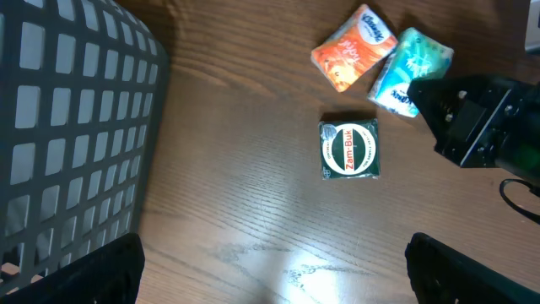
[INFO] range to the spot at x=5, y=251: 17.1 cm
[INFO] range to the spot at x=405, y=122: 30.4 cm
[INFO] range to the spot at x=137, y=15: 34.0 cm
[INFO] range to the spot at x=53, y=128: 18.2 cm
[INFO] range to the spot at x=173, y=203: 37.0 cm
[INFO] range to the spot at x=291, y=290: 35.7 cm
